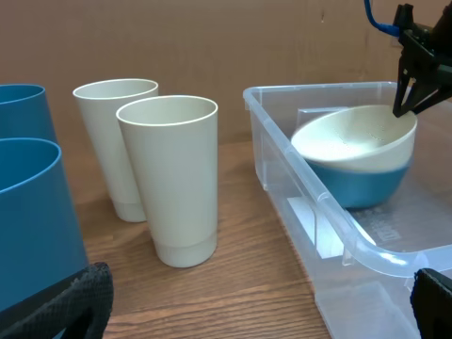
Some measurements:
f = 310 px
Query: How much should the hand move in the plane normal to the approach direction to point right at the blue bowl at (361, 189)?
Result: right: 12.0 centimetres, down: 11.7 centimetres
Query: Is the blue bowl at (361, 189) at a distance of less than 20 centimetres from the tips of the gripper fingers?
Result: no
